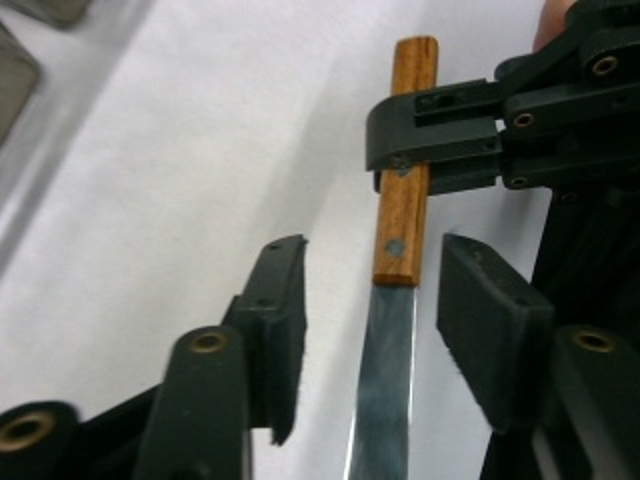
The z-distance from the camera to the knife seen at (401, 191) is 12.6 centimeters.
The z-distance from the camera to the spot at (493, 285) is 7.8 centimeters.
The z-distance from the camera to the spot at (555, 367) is 6.7 centimeters.
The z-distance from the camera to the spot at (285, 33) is 21.6 centimeters.
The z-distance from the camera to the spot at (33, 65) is 19.3 centimeters.
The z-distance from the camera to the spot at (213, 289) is 18.6 centimeters.
